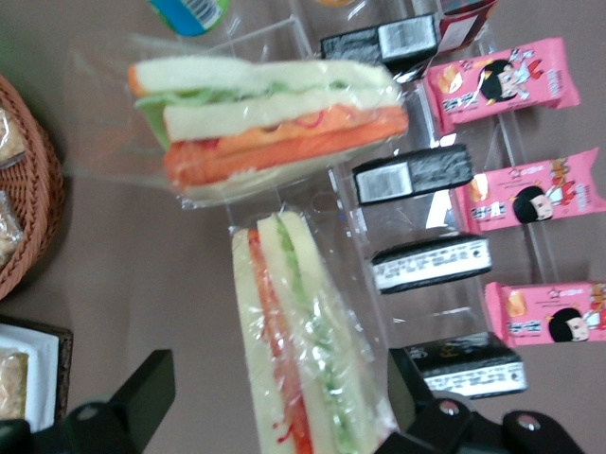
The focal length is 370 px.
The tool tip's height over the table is 23.5 centimetres.
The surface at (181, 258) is 0.0 centimetres above the table.
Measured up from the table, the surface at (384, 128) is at 17.4 centimetres.
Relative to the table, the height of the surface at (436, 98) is 5.6 centimetres.
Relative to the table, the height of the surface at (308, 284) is 19.7 centimetres.
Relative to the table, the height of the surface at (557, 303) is 6.8 centimetres.
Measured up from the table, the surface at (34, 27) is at 0.0 centimetres.
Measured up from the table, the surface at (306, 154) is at 21.1 centimetres.
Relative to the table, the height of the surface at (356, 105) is 18.9 centimetres.
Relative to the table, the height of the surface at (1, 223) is 4.6 centimetres.
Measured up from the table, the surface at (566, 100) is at 5.8 centimetres.
